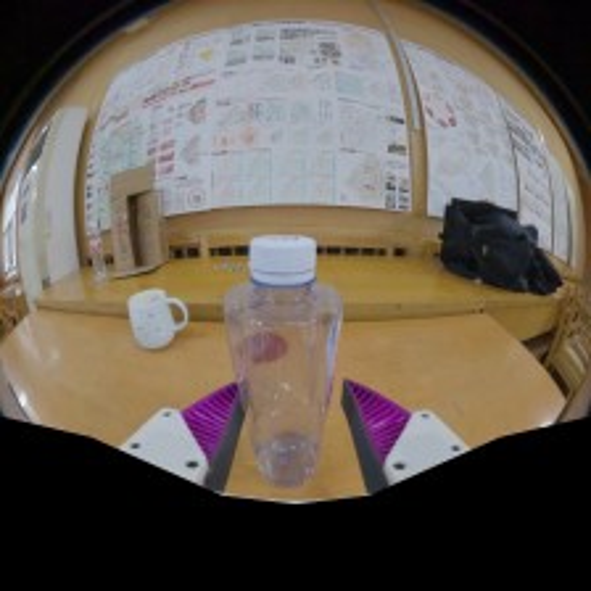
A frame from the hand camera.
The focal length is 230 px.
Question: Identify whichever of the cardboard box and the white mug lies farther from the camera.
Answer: The cardboard box

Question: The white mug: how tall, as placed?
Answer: About 3.8 in

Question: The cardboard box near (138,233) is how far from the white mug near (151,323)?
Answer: About 23.6 in

